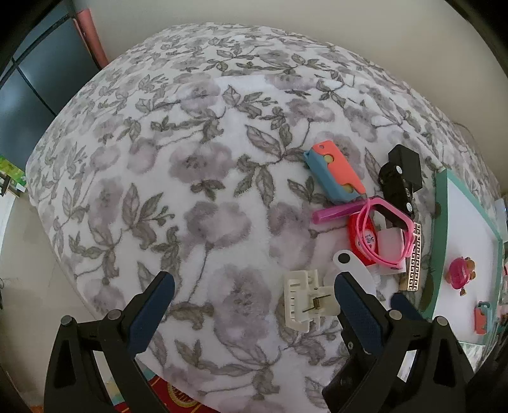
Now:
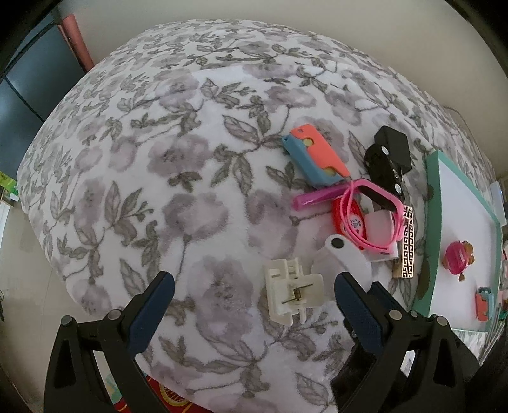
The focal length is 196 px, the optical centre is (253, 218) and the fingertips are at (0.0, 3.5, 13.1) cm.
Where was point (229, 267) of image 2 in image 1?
[250, 275]
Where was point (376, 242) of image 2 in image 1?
[386, 258]
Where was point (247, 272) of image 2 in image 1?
[267, 281]
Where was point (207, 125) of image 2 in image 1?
[230, 133]
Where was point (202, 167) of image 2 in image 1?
[225, 176]
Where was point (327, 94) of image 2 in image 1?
[345, 109]
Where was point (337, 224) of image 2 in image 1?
[352, 239]
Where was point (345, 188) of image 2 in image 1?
[361, 205]
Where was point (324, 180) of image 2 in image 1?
[342, 196]
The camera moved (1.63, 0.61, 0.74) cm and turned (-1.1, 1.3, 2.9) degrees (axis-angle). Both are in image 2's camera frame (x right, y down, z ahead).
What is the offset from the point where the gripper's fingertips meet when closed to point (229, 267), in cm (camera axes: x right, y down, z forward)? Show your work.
Same point in image 1: (250, 275)
Lens distortion: too large to triangulate
Depth by eye ≈ 16.6 cm
Right of the camera = (x - centre x) * depth / focal length = (229 - 253) * 16.6 / 196 = -2.0 cm
Down from the camera = (y - centre y) * depth / focal length = (267 - 218) * 16.6 / 196 = 4.2 cm
From the fingertips = (right, down, depth) - fingertips = (-2.0, 4.2, 16.6) - (0.0, 3.5, 13.1) = (-2.0, 0.7, 3.5) cm
Between the fingers? no
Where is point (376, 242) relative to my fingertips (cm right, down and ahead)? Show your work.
Same point in image 1: (386, 258)
Lens distortion: too large to triangulate
Depth by eye ≈ 14.1 cm
Right of the camera ≈ 10.4 cm
Down from the camera ≈ 2.1 cm
From the fingertips = (right, down, depth) - fingertips = (10.4, 2.1, 14.1) - (0.0, 3.5, 13.1) = (10.4, -1.4, 1.0) cm
Between the fingers? no
